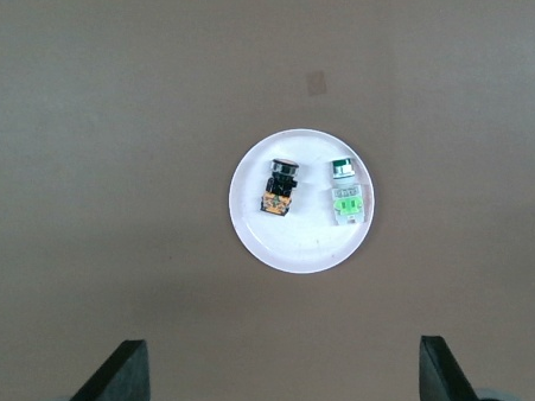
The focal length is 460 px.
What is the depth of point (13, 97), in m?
0.612
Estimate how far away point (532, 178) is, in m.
0.589
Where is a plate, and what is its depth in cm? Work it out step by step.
Position in the image: (303, 241)
Opposite edges: (229, 201), (374, 201)
Span in the image = 374 − 229 = 145 px
Physical span ≈ 18.7 cm
Distance = focal length × physical span ÷ span in the image = 460 × 18.7 ÷ 145 = 59.3 cm
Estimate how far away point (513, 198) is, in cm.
59.2
